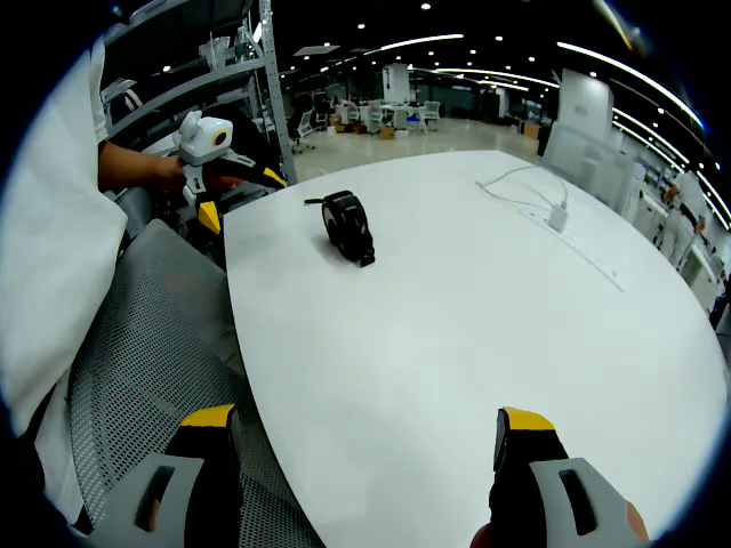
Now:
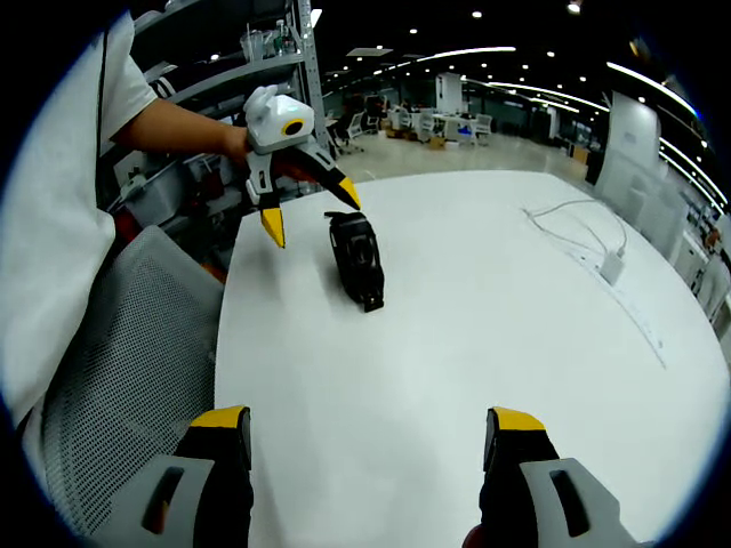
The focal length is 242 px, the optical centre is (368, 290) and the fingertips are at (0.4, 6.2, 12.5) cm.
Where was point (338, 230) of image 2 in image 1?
[333, 204]
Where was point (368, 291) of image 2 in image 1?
[361, 251]
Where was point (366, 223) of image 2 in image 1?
[353, 197]
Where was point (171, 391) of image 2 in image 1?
[191, 367]
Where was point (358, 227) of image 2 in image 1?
[349, 200]
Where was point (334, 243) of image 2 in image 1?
[328, 216]
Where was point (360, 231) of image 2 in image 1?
[351, 203]
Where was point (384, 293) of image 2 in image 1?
[374, 251]
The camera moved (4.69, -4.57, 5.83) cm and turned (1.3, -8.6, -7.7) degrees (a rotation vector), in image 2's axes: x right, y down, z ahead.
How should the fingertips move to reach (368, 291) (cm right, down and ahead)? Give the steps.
Match in image 1: (361, 251)
Lens distortion: small
With the camera's turn undone = (361, 251) rotated by (-1.3, 8.6, 7.7) degrees = (402, 258)
Disparity in x = 402 - 368 = 34 px
Pixels from centre = 402 - 368 = 34 px
Depth = (focal length · move right - pixels from centre · move ahead) / disparity = (242 · 4.69 - 34 · 5.83) / 34 = (1134.98 - 198.22) / 34 = 936.76 / 34 = 27.6 cm
Right of the camera = (x - centre x) · depth / focal length = (368 - 368) · 27.6 / 242 = 0.0 cm
Down from the camera = (y - centre y) · depth / focal length = (291 - 290) · 27.6 / 242 = 0.1 cm
From the fingertips = (right, down, depth) - fingertips = (0.0, 0.1, 27.6) - (0.4, 6.2, 12.5) = (-0.4, -6.1, 15.1) cm
Between the fingers? no
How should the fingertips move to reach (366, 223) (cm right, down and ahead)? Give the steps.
Match in image 1: (353, 197)
Lens distortion: small
With the camera's turn undone = (353, 197) rotated by (-1.3, 8.6, 7.7) degrees = (401, 204)
Disparity in x = 401 - 366 = 35 px
Pixels from centre = 401 - 368 = 33 px
Depth = (focal length · move right - pixels from centre · move ahead) / disparity = (242 · 4.69 - 33 · 5.83) / 35 = (1134.98 - 192.39) / 35 = 942.59 / 35 = 26.9 cm
Right of the camera ≈ -0.3 cm
Down from the camera ≈ -7.6 cm
From the fingertips = (right, down, depth) - fingertips = (-0.3, -7.6, 26.9) - (0.4, 6.2, 12.5) = (-0.7, -13.8, 14.4) cm
Between the fingers? no
